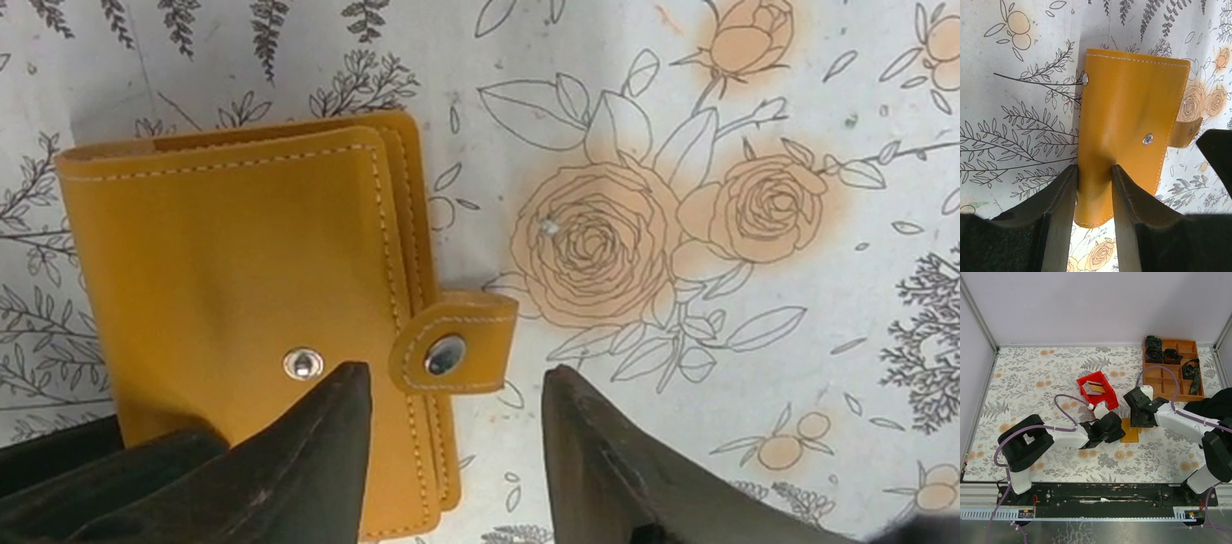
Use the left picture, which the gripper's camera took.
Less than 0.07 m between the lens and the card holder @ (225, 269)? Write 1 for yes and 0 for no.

0

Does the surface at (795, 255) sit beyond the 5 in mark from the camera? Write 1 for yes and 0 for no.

1

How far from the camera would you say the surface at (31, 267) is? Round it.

approximately 18 cm

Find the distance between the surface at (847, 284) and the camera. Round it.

approximately 20 cm

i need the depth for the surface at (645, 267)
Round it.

approximately 19 cm

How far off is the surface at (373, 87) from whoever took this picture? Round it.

approximately 18 cm

